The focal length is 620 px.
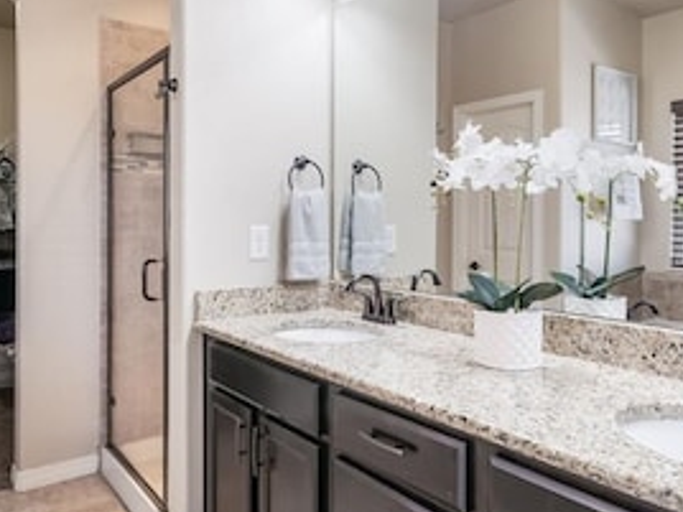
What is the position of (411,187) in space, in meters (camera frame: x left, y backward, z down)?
(-0.25, -2.15, -0.25)

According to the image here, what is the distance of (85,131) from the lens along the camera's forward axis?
3.03 m

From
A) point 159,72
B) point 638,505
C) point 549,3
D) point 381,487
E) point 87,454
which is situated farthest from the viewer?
point 87,454

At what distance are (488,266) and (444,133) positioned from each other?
1.51 ft

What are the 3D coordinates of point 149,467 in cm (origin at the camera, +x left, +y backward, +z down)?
(84, -285, 91)

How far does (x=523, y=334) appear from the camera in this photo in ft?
4.89

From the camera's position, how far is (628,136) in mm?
1450

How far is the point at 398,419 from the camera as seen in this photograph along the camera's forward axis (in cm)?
132

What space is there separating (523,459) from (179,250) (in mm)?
1395

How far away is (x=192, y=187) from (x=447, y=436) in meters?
1.28

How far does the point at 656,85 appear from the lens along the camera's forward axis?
4.57ft

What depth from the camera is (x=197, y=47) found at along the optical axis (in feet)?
6.79

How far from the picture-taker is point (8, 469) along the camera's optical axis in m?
3.15

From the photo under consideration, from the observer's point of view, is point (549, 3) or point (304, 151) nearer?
point (549, 3)

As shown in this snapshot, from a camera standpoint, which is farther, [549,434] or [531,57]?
[531,57]

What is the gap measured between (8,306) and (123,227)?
5.64 feet

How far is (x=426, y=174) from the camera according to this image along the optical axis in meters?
2.06

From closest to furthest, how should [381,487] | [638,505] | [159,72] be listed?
[638,505] → [381,487] → [159,72]

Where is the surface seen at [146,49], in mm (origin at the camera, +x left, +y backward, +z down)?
(1026, -3200, -1103)

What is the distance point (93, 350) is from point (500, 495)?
2525mm

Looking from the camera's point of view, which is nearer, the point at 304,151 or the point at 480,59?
the point at 480,59

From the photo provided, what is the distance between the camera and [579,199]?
1.57 meters

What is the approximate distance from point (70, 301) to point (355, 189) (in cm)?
159
